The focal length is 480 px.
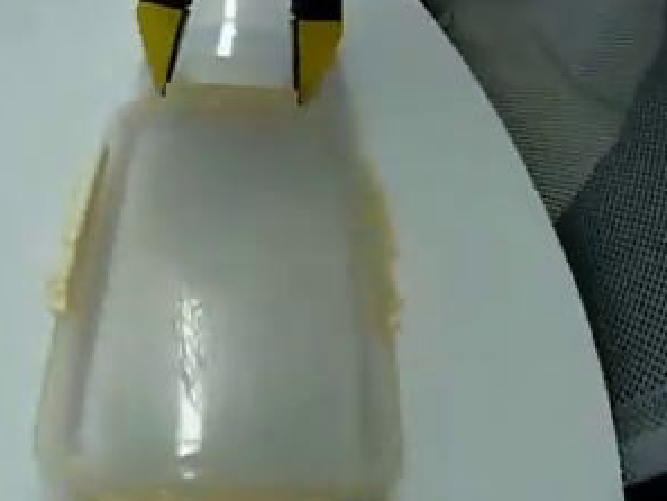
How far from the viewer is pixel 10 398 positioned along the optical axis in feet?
0.384

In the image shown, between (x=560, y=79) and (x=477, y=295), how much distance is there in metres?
0.208

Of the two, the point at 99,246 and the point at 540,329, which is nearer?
the point at 99,246

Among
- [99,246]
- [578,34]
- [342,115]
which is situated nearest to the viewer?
[99,246]

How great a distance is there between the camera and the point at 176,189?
0.181 meters

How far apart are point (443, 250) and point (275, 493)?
11.6 centimetres

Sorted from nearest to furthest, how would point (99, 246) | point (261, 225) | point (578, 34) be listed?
point (99, 246) → point (261, 225) → point (578, 34)

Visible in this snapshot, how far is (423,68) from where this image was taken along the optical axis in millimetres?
288

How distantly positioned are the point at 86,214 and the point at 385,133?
145 mm

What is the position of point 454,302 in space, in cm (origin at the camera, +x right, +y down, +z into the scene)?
(4.7, 1.9, 17.9)

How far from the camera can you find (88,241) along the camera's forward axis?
158 mm

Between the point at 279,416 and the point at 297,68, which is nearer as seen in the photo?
the point at 279,416

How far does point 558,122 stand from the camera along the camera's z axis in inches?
11.41

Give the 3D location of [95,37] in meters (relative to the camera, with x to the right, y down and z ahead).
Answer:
(-0.138, -0.138, 0.248)

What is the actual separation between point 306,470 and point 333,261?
0.252 ft

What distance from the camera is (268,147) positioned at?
8.16 inches

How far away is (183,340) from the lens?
0.144 metres

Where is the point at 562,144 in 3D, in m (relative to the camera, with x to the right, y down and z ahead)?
(0.154, -0.071, 0.283)

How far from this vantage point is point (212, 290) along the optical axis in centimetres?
15.7

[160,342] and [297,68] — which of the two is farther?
[297,68]

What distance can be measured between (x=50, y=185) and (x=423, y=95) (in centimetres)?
20.4

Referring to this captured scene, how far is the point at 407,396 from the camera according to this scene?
15.1 centimetres

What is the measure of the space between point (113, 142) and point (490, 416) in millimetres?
189
